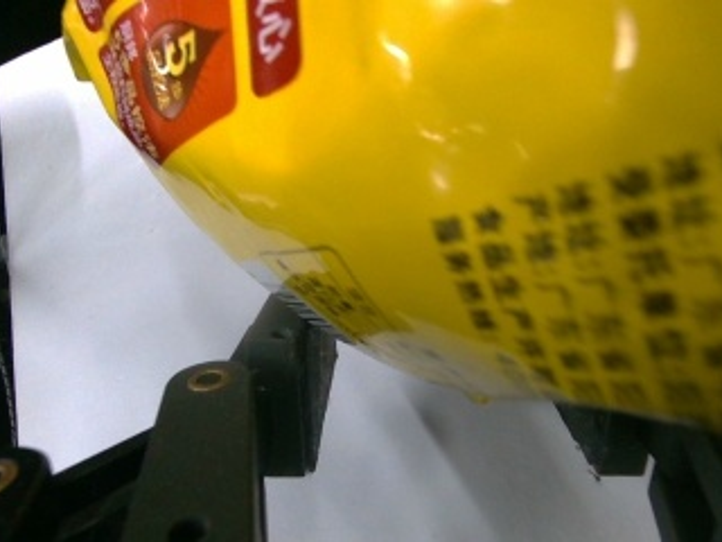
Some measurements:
Measure how far the surface at (100, 123) and the surface at (34, 418) are from each other. Answer: 0.143 m.
From the surface at (217, 418), how far is the surface at (289, 376)? Answer: 0.014 m.
Please tell me the depth of the surface at (465, 412) as seen from the camera. Answer: 0.122 m.
Tell me if the surface at (100, 123) is farther away than the surface at (262, 398). Reply YES or NO. Answer: YES.
whether the surface at (159, 380) is farther from the viewer than the surface at (289, 376)
Reply YES or NO. Answer: YES.
Let me know the depth of the surface at (34, 418). Answer: 0.155 m.
